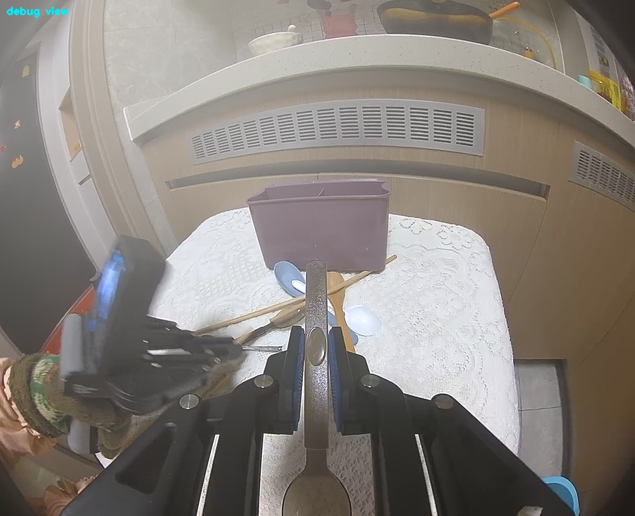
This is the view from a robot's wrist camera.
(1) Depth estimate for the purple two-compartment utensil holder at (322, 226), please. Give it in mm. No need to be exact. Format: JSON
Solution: {"result_mm": 293}
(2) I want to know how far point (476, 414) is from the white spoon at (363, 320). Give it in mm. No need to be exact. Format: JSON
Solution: {"result_mm": 164}
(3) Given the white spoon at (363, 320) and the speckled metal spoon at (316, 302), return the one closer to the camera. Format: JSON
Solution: {"result": "speckled metal spoon"}
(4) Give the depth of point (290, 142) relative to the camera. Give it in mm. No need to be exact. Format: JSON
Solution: {"result_mm": 391}
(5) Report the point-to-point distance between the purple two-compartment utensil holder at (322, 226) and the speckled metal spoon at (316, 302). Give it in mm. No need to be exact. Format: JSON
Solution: {"result_mm": 175}
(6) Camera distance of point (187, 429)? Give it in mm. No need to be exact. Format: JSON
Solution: {"result_mm": 51}
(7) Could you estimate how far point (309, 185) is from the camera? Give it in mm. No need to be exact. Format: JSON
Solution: {"result_mm": 346}
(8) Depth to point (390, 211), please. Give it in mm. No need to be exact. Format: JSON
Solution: {"result_mm": 417}
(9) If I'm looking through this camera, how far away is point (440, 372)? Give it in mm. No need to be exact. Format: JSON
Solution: {"result_mm": 205}
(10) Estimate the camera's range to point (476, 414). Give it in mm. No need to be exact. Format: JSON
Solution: {"result_mm": 161}
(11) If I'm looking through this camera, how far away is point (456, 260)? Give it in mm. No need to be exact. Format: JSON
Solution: {"result_mm": 322}
